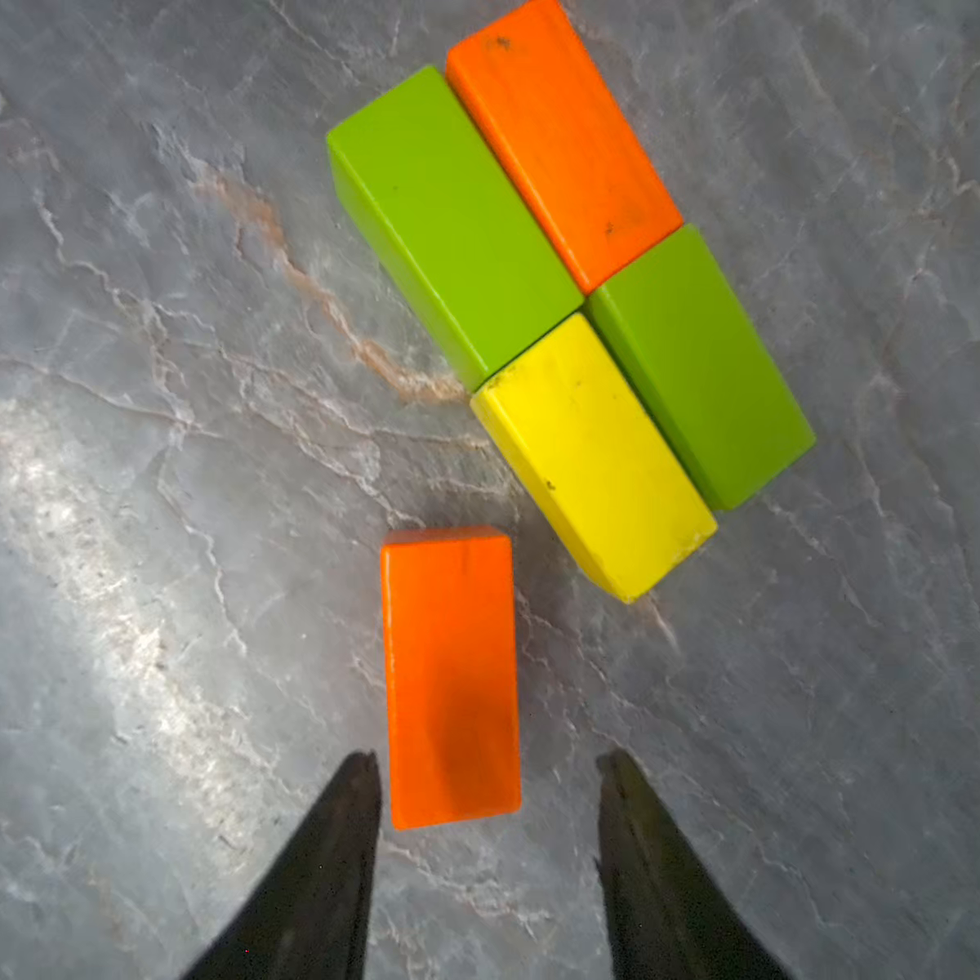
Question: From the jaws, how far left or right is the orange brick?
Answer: 7 mm left.

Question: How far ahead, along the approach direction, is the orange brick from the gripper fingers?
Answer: 30 mm.

